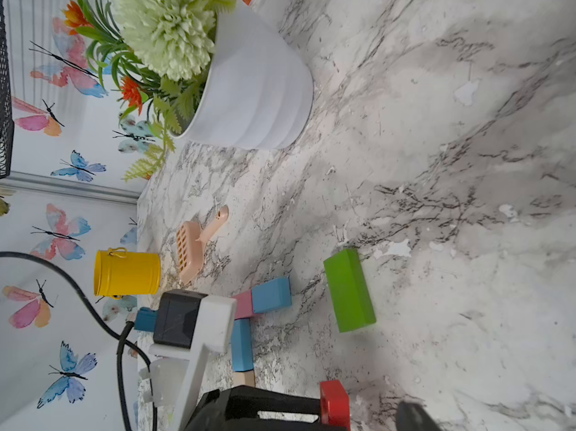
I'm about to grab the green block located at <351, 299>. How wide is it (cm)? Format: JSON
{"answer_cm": 3.1}

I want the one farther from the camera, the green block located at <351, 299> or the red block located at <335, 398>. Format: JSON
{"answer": "green block"}

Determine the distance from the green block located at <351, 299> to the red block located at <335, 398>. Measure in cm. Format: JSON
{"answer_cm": 7.7}

